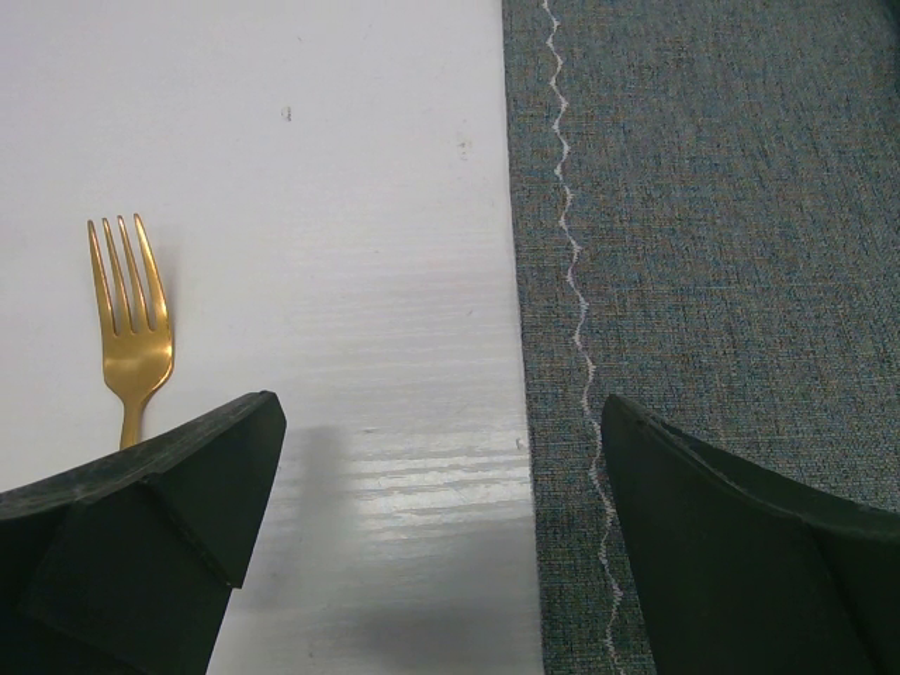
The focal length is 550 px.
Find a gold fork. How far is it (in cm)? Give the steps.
Pixel: (138, 355)
Endpoints: (102, 334), (170, 326)
Size in pixels = √((170 − 102)² + (334 − 326)²) = 68 px
Actual size ≈ 2.5 cm
Distance = focal length × actual size / size in pixels = 550 × 2.5 / 68 = 20.2 cm
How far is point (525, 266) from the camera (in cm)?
20.4
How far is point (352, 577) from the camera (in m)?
0.17
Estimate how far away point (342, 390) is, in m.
0.19
